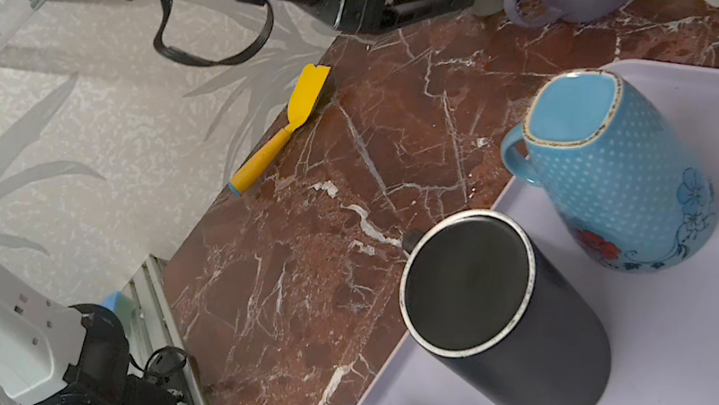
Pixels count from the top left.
As the camera sees it, on which side, left or right, is the blue flowered mug @ (622, 178) free to be touched without a sideways swipe also catching the black mug @ (493, 311)?
a) right
b) left
a
If this photo were printed on clear film and viewed from the front, would the blue flowered mug @ (622, 178) be on the right or left of the black mug @ (493, 311)?
a) left
b) right
b
